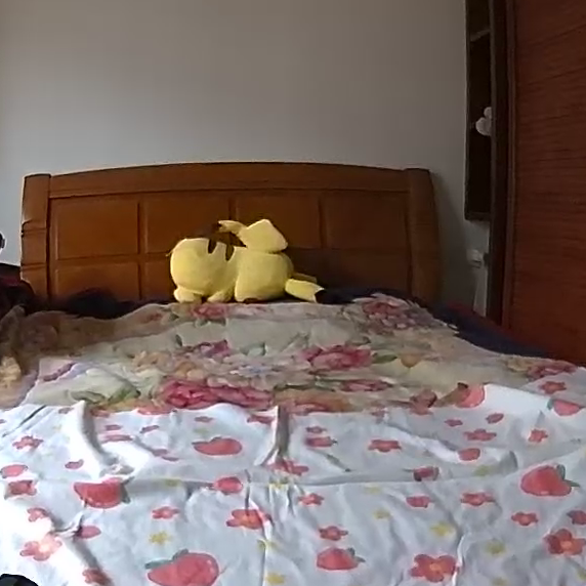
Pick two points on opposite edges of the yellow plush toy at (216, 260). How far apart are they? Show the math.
Actual size ≈ 36.8 cm
Edges: (170, 262), (290, 259)
Size in pixels = √((290 − 170)² + (262 − 259)²) = 120 px
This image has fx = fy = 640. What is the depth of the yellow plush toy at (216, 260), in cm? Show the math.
Depth = focal length × actual size / size in pixels = 640 × 36.8 / 120 = 196.3 cm
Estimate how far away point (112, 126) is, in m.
1.99
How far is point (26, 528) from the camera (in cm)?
63.0
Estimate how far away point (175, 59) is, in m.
1.99
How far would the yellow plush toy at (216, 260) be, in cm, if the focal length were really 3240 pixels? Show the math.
Depth = focal length × actual size / size in pixels = 3240 × 36.8 / 120 = 993.6 cm
